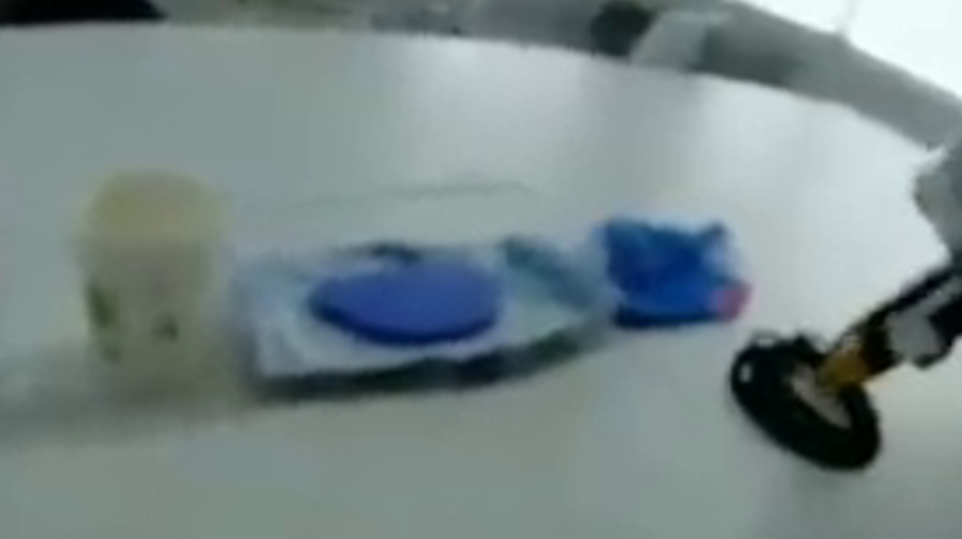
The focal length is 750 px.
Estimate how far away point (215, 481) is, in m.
0.274
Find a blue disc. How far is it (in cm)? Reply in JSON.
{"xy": [418, 302], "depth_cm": 40.1}
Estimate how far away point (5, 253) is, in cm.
36.9
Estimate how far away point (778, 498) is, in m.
0.344
